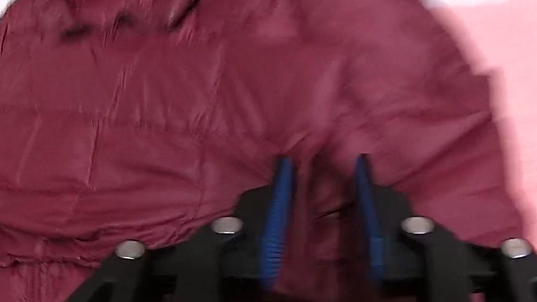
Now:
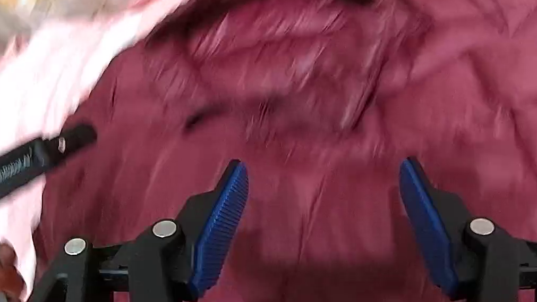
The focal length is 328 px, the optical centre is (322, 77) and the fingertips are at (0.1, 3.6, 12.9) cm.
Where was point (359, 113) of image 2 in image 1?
[181, 14]
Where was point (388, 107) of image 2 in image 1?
[203, 9]
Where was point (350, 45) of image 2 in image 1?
out of view
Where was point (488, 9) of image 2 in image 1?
out of view
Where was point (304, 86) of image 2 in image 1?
[146, 2]
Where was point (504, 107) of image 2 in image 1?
out of view
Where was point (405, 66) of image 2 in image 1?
out of view
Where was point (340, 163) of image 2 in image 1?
[160, 44]
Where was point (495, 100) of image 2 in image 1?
out of view
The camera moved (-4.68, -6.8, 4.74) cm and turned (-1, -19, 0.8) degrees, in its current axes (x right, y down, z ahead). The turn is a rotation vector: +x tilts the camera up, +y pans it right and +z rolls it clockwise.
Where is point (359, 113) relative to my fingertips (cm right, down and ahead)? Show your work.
In image 1: (181, 14)
Lens distortion: noticeable, but triangulation still works here
Without the rotation = (181, 14) rotated by (1, 19, -0.8) degrees = (296, 14)
Shift in y = 14 − 113 = -99 px
Pixels from centre = 14 − 77 = -63 px
Depth = (focal length × move down − pixels from centre × move ahead) / shift = (328 × (-6.8) − (-63) × 4.74) / (-99) = (-2230.4 − (-298.62)) / (-99) = -1931.78 / (-99) = 19.5 cm
Right of the camera = (x − centre x) × depth / focal length = (359 − 322) × 19.5 / 328 = 2.2 cm
Down from the camera = (y − centre y) × depth / focal length = (113 − 77) × 19.5 / 328 = 2.1 cm
From the fingertips = (right, down, depth) − fingertips = (2.2, 2.1, 19.5) − (0.1, 3.6, 12.9) = (2.1, -1.5, 6.6) cm
Would the fingertips close on that exact spot? no
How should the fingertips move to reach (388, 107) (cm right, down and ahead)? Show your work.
In image 1: (203, 9)
Lens distortion: small
Without the rotation = (203, 9) rotated by (1, 19, -0.8) degrees = (315, 8)
Shift in y = 8 − 107 = -99 px
Pixels from centre = 8 − 77 = -69 px
Depth = (focal length × move down − pixels from centre × move ahead) / shift = (328 × (-6.8) − (-69) × 4.74) / (-99) = (-2230.4 − (-327.06)) / (-99) = -1903.34 / (-99) = 19.2 cm
Right of the camera = (x − centre x) × depth / focal length = (388 − 322) × 19.2 / 328 = 3.9 cm
Down from the camera = (y − centre y) × depth / focal length = (107 − 77) × 19.2 / 328 = 1.8 cm
From the fingertips = (right, down, depth) − fingertips = (3.9, 1.8, 19.2) − (0.1, 3.6, 12.9) = (3.8, -1.8, 6.3) cm
Would the fingertips close on that exact spot? no
